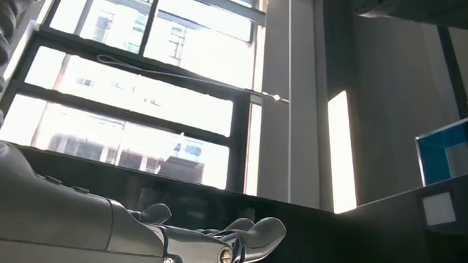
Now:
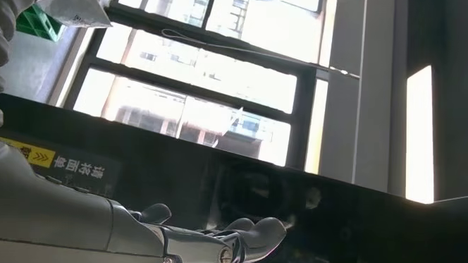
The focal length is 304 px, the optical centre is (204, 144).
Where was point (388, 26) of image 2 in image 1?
[310, 56]
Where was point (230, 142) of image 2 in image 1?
[173, 167]
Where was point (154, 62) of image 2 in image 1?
[91, 88]
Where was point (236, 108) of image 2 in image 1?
[177, 133]
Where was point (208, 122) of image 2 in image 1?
[149, 148]
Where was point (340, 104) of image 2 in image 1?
[273, 127]
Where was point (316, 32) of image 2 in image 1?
[249, 60]
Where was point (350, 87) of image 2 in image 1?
[282, 111]
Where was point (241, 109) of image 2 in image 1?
[182, 134]
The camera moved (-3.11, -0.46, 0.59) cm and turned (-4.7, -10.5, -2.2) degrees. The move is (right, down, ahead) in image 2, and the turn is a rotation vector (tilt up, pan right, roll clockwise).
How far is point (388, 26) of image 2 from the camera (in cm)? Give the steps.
In image 1: (310, 56)
Lens distortion: small
Corrected for the turn = (310, 56) rotated by (4.7, 10.5, 2.2) degrees = (386, 25)
Disparity in x = 386 − 388 = -2 px, too small to triangulate
Depth ≈ 351.3 cm
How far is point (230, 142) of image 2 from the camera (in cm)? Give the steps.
In image 1: (173, 167)
Lens distortion: small
Corrected for the turn = (173, 167) rotated by (4.7, 10.5, 2.2) degrees = (229, 142)
Disparity in x = 229 − 230 = -1 px, too small to triangulate
Depth ≈ 298.8 cm
